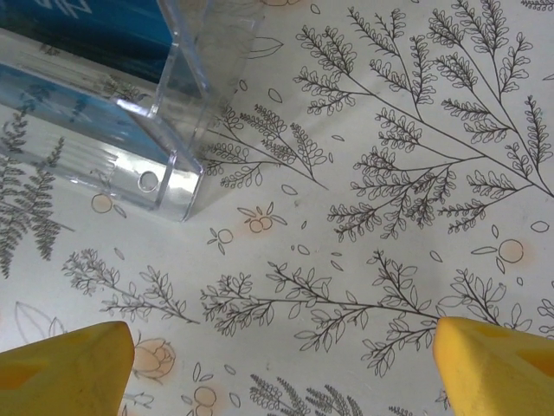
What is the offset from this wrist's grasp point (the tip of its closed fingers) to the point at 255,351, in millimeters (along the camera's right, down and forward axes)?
(-10, 21, 39)

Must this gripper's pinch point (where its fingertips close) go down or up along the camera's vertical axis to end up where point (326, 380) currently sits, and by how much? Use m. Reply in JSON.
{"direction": "down", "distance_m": 0.031}

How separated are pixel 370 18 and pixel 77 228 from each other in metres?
0.14

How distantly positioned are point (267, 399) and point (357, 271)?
6.1 cm

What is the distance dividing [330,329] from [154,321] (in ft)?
0.23

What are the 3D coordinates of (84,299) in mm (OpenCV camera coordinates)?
(-79, 37, 136)

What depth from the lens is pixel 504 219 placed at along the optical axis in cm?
12.6

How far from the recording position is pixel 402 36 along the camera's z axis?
12.8 cm

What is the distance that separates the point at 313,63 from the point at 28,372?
0.13 metres

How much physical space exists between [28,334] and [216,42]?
0.463ft

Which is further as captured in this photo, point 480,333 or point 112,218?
point 112,218

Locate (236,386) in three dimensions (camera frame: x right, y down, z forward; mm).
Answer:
(-17, 70, 132)

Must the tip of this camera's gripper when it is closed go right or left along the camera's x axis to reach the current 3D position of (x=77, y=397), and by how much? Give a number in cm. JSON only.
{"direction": "left", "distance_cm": 4.4}

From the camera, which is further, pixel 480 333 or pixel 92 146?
pixel 92 146

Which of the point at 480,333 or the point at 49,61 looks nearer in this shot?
the point at 480,333

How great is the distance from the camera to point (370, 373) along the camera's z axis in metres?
0.13

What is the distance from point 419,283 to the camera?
128 millimetres

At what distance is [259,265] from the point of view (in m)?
0.13

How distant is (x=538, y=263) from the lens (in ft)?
0.41

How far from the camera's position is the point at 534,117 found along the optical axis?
12.5 cm

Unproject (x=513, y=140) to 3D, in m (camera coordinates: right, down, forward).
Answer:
(0.088, -0.025, 0.126)

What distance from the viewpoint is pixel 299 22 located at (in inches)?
5.13

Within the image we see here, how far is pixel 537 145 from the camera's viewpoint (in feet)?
0.41

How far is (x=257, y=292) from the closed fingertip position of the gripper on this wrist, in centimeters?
4.0

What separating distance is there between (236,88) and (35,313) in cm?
12.3
